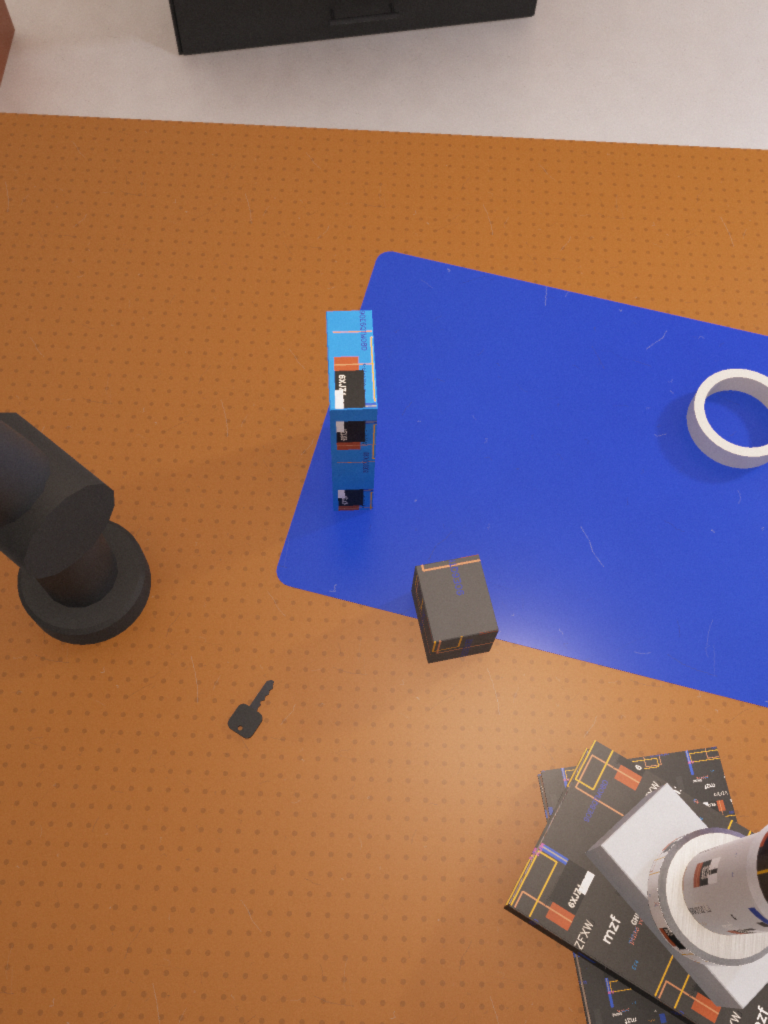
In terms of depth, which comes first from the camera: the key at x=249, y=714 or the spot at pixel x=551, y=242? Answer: the key at x=249, y=714
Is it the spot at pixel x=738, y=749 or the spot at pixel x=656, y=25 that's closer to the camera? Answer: the spot at pixel x=738, y=749
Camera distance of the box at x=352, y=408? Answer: 29 inches
